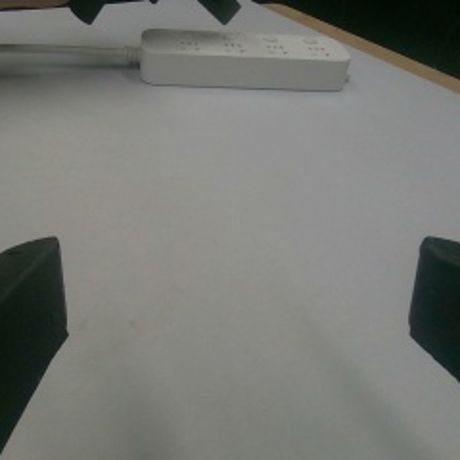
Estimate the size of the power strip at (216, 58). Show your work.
Actual size: about 19.3 cm
Endpoints: (140, 56), (347, 64)
Size in the image = sqrt((347 - 140)^2 + (64 - 56)^2) = 207 px
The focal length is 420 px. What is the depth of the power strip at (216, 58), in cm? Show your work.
Distance = focal length * actual size / size in the image = 420 * 19.3 / 207 = 39.2 cm
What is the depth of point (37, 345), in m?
0.081
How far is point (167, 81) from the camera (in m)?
0.388
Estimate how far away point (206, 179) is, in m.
0.283
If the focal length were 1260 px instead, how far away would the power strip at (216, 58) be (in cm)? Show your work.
Distance = focal length * actual size / size in the image = 1260 * 19.3 / 207 = 117.5 cm
